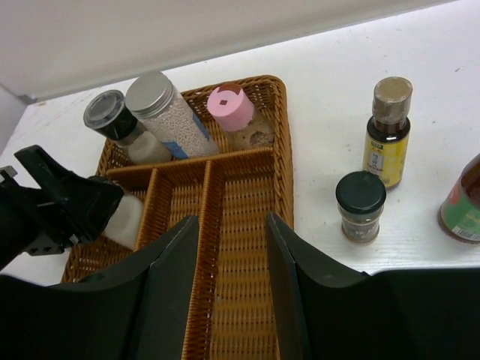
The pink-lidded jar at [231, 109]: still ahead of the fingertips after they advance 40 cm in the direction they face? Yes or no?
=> no
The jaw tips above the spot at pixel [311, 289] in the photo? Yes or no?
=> yes
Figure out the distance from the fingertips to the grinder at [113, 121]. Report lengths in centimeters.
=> 28.0 cm
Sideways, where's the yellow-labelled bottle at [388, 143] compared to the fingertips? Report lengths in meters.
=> right by 0.139 m
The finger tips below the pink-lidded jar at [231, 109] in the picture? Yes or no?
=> yes
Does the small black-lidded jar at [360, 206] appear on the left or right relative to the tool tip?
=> right
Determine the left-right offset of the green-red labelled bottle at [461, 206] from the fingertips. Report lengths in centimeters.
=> right by 19.7 cm
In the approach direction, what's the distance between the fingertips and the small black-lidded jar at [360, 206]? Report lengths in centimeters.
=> 6.1 cm
